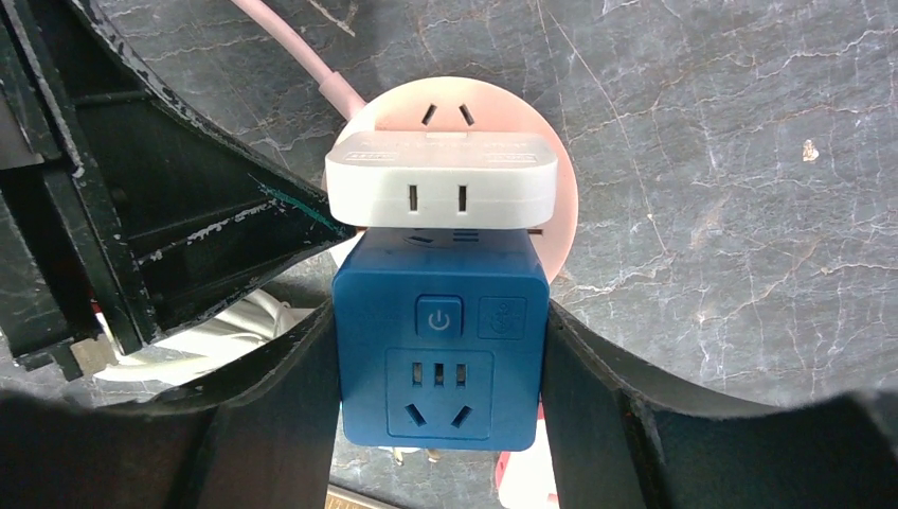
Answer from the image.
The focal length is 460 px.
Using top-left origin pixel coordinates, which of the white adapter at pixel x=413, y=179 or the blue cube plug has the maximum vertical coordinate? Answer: the blue cube plug
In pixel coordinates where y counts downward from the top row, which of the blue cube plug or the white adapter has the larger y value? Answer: the blue cube plug
